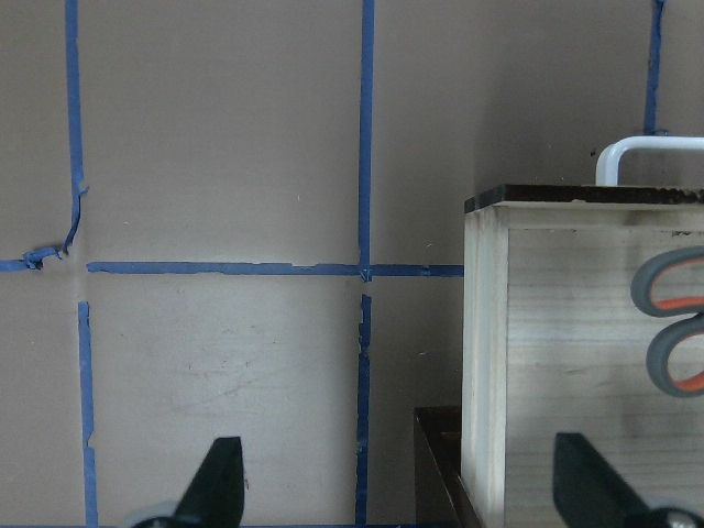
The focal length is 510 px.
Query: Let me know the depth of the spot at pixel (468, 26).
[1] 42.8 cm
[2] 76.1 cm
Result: [1] 42.8 cm
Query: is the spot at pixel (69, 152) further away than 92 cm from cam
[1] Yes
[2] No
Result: [2] No
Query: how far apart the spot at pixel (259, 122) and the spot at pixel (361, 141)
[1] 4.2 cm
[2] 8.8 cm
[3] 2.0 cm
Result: [2] 8.8 cm
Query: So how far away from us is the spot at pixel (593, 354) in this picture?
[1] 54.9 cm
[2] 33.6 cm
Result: [2] 33.6 cm
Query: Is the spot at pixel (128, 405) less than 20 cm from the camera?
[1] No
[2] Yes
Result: [1] No
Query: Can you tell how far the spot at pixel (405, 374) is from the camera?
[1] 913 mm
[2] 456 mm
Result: [2] 456 mm
